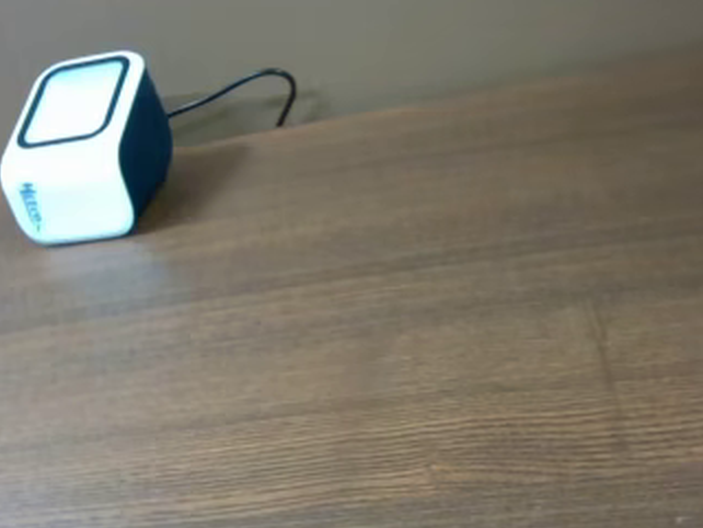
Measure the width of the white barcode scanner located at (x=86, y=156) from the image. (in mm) About 114 millimeters.
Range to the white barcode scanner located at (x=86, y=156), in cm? About 45.4 centimeters.
